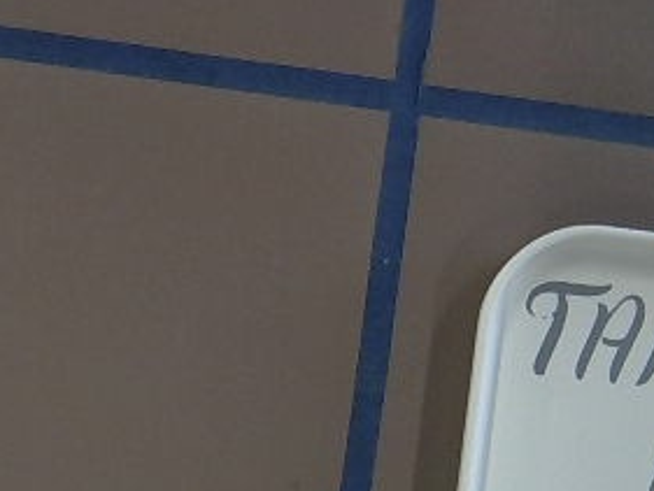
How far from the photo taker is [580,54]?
366mm

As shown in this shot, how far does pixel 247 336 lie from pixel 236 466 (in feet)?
0.14

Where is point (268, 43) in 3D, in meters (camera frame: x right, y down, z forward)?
(-0.019, -0.063, 0.350)

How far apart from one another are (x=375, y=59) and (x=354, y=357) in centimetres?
9.4

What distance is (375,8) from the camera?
0.36 metres

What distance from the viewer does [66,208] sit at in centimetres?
33.5

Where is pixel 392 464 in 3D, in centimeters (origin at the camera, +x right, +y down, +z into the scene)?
(2.1, 7.0, 34.6)

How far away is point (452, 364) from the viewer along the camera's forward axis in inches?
13.83

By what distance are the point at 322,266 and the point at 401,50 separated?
0.07 metres

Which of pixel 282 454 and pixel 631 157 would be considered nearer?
pixel 282 454

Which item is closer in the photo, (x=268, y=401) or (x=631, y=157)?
(x=268, y=401)

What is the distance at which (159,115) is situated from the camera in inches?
13.48

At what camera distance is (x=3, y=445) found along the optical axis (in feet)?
1.07

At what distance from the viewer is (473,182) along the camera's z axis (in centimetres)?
35.7

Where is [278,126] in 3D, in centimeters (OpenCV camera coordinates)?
(-1.6, -3.7, 34.8)

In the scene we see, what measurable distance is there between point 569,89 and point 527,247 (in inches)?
2.18

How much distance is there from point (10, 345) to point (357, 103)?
0.437ft

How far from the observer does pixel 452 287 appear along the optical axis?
0.35 m

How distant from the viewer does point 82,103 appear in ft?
1.11

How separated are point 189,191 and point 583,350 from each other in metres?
0.14

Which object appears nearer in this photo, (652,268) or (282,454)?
(282,454)
